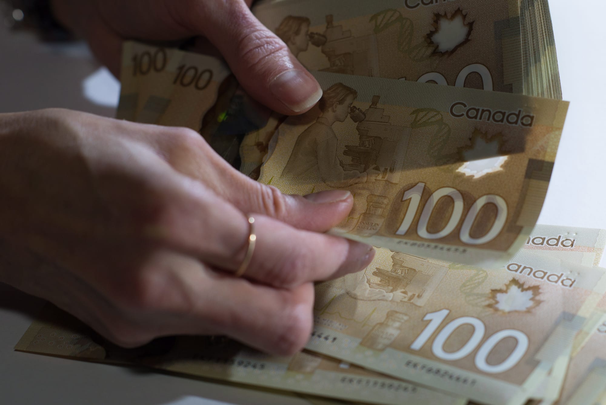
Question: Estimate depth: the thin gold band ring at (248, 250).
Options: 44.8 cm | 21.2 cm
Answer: 21.2 cm

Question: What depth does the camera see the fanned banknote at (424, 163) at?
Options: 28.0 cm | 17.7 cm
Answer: 28.0 cm

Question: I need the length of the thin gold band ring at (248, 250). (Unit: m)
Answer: 0.019 m

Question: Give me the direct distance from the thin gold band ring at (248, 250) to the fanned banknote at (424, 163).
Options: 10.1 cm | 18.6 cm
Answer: 10.1 cm

